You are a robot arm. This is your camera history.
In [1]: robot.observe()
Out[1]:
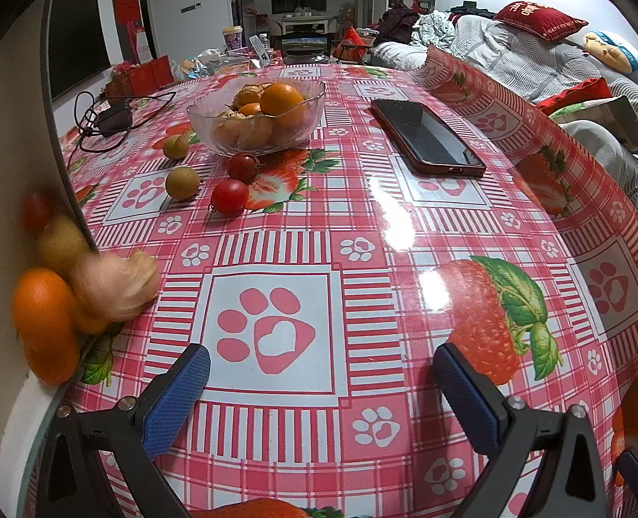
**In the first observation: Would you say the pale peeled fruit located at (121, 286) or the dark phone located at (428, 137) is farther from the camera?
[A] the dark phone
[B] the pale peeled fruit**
[A]

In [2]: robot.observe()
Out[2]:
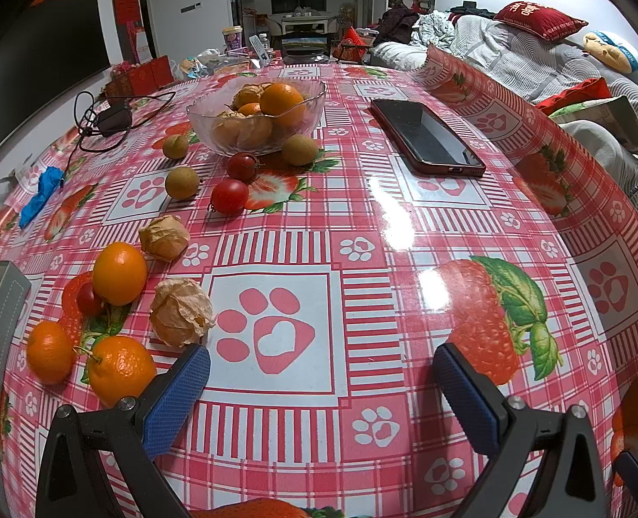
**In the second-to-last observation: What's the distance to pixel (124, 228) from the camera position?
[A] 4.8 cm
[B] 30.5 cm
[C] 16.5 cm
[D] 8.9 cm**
[C]

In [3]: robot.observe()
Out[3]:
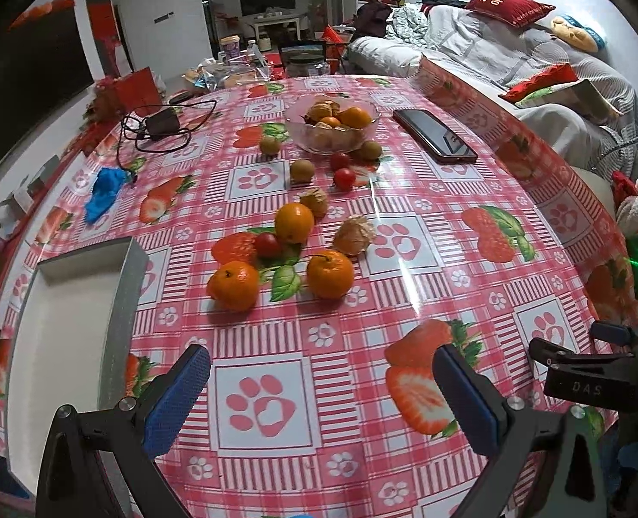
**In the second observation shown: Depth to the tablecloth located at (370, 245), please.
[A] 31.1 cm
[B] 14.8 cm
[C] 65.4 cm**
[B]

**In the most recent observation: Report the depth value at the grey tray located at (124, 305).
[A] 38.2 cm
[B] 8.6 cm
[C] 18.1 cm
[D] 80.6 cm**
[C]

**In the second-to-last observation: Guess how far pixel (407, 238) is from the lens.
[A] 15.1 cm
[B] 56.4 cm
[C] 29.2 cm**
[A]

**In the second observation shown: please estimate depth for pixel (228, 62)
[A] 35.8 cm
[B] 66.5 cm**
[B]

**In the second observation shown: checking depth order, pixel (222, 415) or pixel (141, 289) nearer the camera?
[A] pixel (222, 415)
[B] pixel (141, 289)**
[A]

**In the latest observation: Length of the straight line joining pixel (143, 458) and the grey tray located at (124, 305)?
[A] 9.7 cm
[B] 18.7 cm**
[B]

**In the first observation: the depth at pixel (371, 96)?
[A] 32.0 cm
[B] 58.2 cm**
[A]

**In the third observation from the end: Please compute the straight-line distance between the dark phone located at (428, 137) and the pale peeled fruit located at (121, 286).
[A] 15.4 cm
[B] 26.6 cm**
[B]

